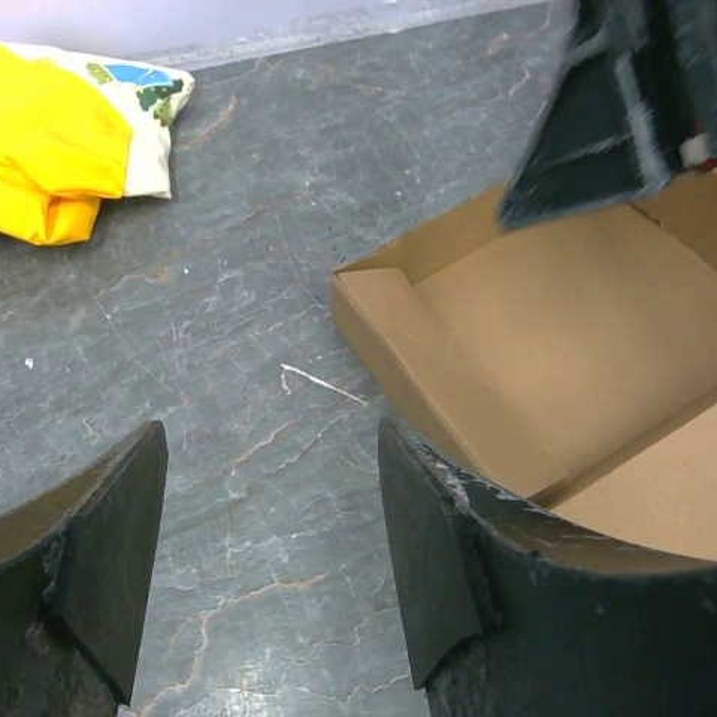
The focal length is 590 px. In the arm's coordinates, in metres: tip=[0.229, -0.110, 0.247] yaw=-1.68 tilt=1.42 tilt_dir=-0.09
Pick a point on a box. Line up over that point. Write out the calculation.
Box: pixel (560, 354)
Where the gripper would land: (310, 589)
Error right in the image ≈ 0.179 m
Error up in the image ≈ 0.146 m
Image right, in the arm's axes = (cos(yaw), sin(yaw)) = (cos(-1.68), sin(-1.68)) = (-0.109, -0.994)
Image up, in the arm's axes = (-sin(yaw), cos(yaw)) = (0.994, -0.109)
Move = error right × image right + error up × image up = 0.179 × (-0.109, -0.994) + 0.146 × (0.994, -0.109) = (0.126, -0.194) m
Goal = tip + move = (0.229, -0.110) + (0.126, -0.194) = (0.355, -0.304) m
Distance to move = √(0.126² + (-0.194)²) = 0.231 m
Lined up to begin with (within 0.02 m)? 0.231 ≥ 0.02, so no
